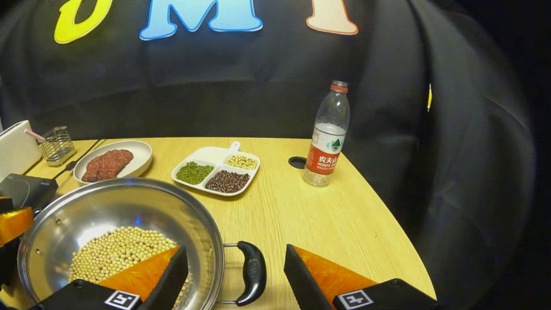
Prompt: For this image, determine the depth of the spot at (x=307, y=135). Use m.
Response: The spot at (x=307, y=135) appears at a camera distance of 0.633 metres.

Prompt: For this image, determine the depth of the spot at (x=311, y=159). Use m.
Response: The spot at (x=311, y=159) appears at a camera distance of 0.383 metres.

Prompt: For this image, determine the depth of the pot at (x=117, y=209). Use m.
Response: The pot at (x=117, y=209) appears at a camera distance of 0.215 metres.

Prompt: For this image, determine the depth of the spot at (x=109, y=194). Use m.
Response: The spot at (x=109, y=194) appears at a camera distance of 0.214 metres.

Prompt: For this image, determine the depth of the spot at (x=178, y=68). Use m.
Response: The spot at (x=178, y=68) appears at a camera distance of 0.469 metres.

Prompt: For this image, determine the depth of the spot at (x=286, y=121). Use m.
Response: The spot at (x=286, y=121) appears at a camera distance of 0.600 metres.

